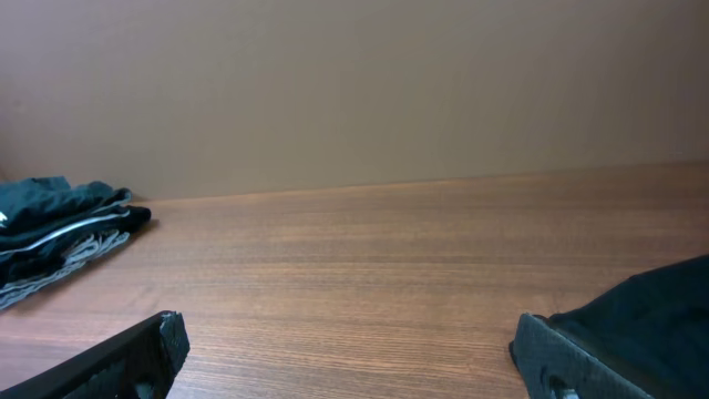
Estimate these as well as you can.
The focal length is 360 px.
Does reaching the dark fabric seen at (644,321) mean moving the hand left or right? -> right
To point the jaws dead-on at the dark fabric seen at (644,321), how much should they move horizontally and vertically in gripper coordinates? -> 235 mm to the right, 139 mm down
